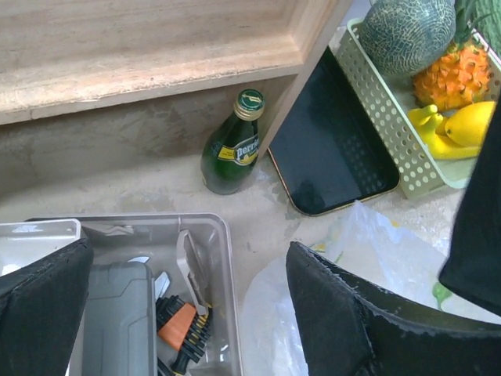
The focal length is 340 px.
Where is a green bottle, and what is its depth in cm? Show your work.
Pixel: (231, 145)
Opposite edges: (215, 131), (257, 152)
Apparent size = √((257 - 215)² + (152 - 131)²) = 47 px
Physical size ≈ 5.3 cm
Distance = focal length · physical size / apparent size = 340 · 5.3 / 47 = 38.3 cm
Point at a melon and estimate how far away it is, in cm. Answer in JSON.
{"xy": [409, 27], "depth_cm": 43.4}
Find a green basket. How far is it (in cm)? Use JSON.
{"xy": [386, 95], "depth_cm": 48.1}
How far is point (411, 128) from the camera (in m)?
0.454
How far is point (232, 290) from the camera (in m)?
0.332
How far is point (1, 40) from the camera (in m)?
0.275
